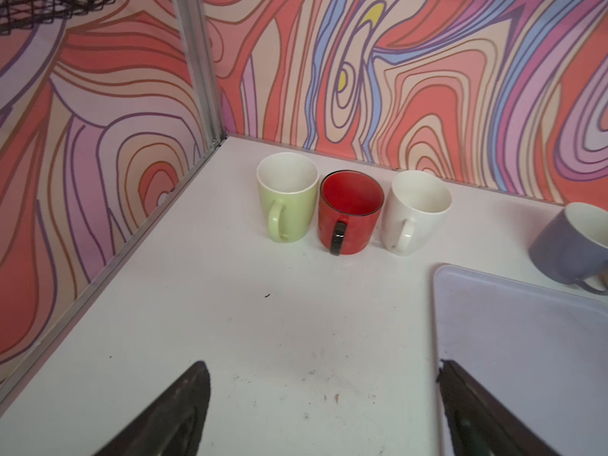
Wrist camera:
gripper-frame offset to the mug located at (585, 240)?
Right: 35.2 cm, down: 8.1 cm, forward: 24.0 cm.
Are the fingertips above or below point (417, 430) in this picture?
Above.
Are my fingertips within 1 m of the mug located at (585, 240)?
Yes.
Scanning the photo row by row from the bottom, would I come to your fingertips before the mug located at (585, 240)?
Yes.
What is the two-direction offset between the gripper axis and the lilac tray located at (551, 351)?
Right: 28.8 cm, down: 18.7 cm.
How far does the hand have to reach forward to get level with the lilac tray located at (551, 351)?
Approx. 16.4 cm.
